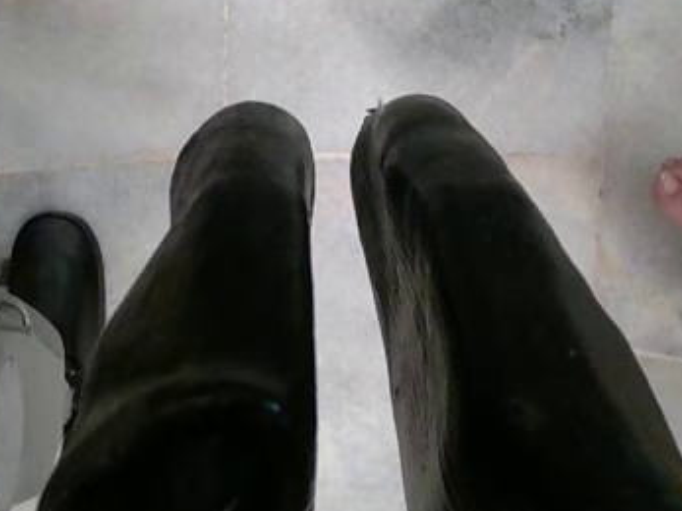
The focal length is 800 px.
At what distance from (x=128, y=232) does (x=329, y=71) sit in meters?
0.210

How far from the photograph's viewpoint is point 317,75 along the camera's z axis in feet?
2.094

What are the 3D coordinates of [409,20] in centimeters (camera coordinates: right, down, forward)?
(5.6, -19.5, 64.4)

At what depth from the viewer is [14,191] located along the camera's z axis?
2.013 ft

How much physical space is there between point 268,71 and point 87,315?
23.9cm

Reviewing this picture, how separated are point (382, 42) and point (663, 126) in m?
0.262

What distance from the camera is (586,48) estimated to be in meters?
0.672

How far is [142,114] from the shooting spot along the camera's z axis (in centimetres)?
62.0

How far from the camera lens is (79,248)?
604 mm

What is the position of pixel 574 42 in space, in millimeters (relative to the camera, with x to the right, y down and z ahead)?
(200, -183, 670)

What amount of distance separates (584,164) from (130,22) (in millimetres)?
401

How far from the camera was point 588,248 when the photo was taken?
70.4cm

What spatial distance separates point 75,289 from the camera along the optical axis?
0.584 metres

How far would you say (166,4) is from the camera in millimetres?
609

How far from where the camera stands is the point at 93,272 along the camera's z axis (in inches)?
23.91

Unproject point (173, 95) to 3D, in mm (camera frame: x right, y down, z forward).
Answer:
(-134, -129, 621)
